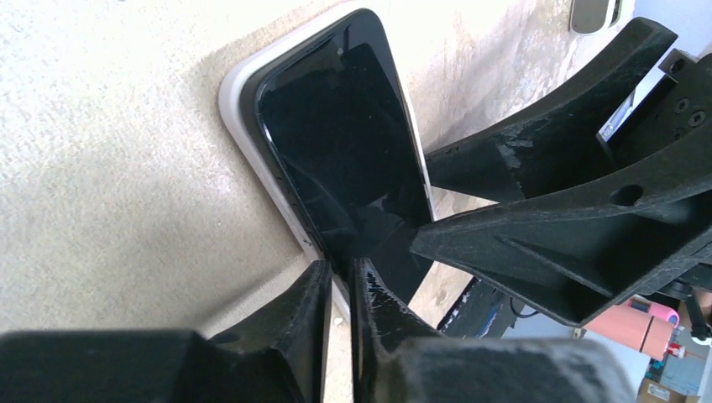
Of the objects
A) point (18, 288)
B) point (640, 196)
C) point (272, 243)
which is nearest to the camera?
point (18, 288)

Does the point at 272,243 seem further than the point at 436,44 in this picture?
No

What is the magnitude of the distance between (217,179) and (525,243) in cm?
12.0

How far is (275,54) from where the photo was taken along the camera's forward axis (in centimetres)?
12.0

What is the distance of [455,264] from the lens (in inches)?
6.26

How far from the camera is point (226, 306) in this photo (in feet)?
0.453

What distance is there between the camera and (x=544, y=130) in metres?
0.174

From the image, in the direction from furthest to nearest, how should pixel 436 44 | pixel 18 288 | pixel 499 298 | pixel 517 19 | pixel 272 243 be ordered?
pixel 499 298 > pixel 517 19 > pixel 436 44 > pixel 272 243 > pixel 18 288

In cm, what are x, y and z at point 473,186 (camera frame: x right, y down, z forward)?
(6.2, -1.0, 19.8)

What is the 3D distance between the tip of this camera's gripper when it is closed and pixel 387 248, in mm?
35

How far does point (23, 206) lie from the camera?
89mm

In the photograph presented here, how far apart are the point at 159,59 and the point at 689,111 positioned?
18.5 centimetres

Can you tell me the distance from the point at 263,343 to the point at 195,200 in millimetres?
68

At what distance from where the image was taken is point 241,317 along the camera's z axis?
0.474 feet

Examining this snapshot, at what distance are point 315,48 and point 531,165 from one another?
128 mm

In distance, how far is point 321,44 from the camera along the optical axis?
0.121m

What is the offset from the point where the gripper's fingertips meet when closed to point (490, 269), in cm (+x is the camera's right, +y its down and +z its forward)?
(6.5, 0.4, 1.1)

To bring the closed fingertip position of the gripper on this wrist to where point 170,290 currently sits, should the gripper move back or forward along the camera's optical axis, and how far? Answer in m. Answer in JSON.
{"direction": "back", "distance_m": 0.028}

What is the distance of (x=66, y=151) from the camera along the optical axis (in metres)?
0.092

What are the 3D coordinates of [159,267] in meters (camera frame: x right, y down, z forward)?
(-0.065, 0.020, 0.116)

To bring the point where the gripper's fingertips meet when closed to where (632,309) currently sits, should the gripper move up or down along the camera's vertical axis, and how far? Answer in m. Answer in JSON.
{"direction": "down", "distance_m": 0.150}

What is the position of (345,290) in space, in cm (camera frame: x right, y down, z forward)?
(-0.7, 3.9, 16.5)

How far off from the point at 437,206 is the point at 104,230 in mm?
178

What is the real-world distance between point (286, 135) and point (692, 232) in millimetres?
135

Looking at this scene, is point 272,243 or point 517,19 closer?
point 272,243

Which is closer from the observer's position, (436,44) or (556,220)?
(556,220)

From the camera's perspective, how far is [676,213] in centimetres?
11.6
